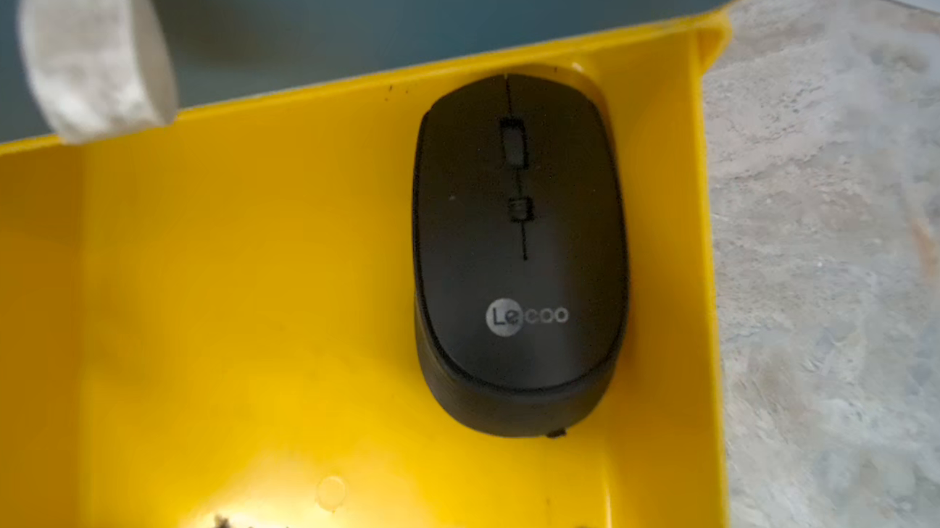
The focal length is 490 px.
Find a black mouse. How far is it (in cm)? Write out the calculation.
Pixel: (522, 277)
Endpoints: (414, 258), (626, 252)
Size in the image = √((626 - 414)² + (258 - 252)²) = 212 px
Real size ≈ 6.0 cm
Distance from the camera = focal length × real size / size in the image = 490 × 6.0 / 212 = 13.9 cm
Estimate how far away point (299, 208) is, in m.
0.177
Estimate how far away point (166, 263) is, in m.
0.178
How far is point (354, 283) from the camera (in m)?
0.174
